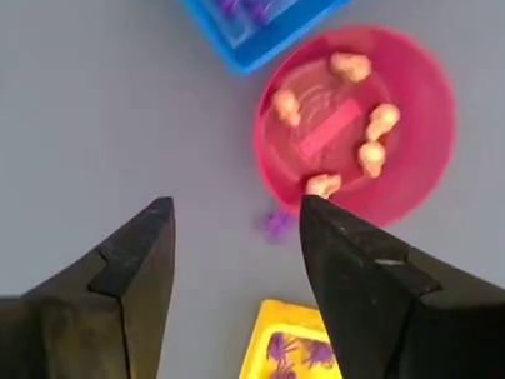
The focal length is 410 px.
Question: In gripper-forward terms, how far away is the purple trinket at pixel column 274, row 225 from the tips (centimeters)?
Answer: Looking down the gripper's axis, the fingertips are behind the purple trinket at pixel column 274, row 225 by 15.1 centimeters.

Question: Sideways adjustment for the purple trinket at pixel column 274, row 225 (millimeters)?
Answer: The lateral offset of the purple trinket at pixel column 274, row 225 from the gripper fingertips is 44 millimeters right.

